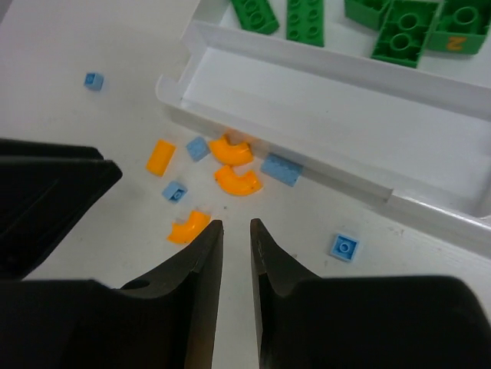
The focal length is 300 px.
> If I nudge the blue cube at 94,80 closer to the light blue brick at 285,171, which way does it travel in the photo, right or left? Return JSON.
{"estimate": "right"}
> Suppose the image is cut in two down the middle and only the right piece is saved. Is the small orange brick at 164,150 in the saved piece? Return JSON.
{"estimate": "no"}
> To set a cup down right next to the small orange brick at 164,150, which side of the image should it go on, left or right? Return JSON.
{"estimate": "left"}
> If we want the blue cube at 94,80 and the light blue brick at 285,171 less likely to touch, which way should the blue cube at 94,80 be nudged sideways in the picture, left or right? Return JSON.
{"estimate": "left"}
